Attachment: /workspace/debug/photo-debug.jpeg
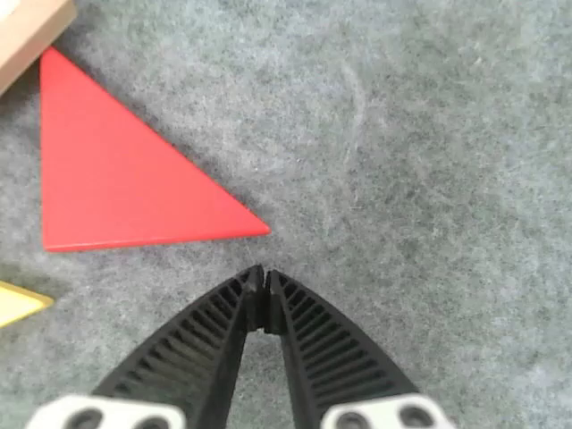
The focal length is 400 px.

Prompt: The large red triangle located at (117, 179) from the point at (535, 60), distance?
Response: 16.1 cm

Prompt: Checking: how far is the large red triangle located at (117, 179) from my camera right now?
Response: Around 12.4 cm.

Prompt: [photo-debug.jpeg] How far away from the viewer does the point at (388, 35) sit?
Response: Roughly 15.1 cm from the viewpoint.

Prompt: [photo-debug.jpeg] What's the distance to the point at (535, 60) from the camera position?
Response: That's 15.9 cm.

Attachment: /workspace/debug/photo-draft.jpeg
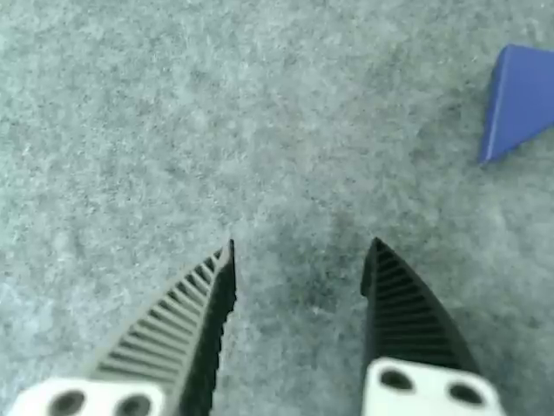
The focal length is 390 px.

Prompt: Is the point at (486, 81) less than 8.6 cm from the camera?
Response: no

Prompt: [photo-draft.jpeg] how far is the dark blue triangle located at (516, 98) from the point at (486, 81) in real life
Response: Approximately 1.5 cm.

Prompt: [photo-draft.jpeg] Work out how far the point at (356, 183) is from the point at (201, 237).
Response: About 6.6 cm apart.

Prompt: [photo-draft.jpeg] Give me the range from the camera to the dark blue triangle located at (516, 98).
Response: The depth is 14.7 cm.

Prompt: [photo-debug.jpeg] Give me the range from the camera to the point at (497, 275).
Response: About 14.8 cm.

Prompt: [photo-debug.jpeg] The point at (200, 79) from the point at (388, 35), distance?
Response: Best guess: 7.1 cm.

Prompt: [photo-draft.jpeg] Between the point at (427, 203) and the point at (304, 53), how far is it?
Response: Roughly 8.0 cm.

